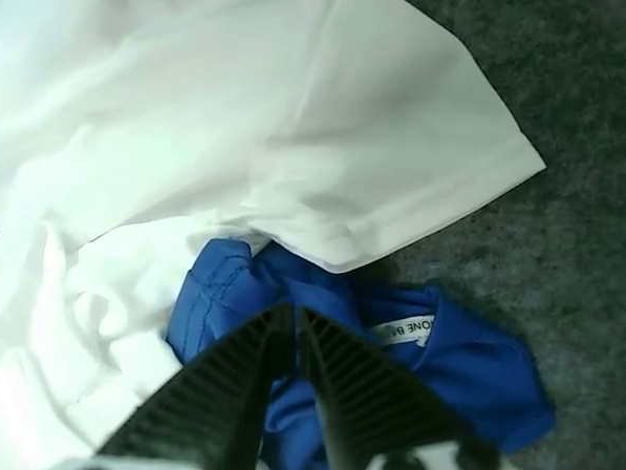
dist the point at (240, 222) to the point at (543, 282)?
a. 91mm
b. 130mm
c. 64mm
b
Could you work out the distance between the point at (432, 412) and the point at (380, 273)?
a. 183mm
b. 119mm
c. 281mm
b
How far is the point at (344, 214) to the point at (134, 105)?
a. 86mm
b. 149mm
a
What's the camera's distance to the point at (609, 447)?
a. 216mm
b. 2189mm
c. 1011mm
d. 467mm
a
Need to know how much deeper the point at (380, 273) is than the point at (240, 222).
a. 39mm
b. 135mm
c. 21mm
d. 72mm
a
